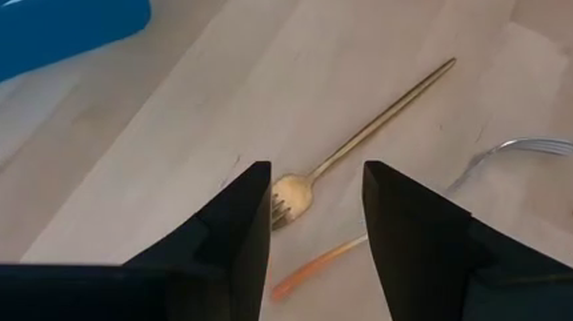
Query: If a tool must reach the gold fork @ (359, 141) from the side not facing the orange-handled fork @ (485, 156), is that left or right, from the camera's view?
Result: left
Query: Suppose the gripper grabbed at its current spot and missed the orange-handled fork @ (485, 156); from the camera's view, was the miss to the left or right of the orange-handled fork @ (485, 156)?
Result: left
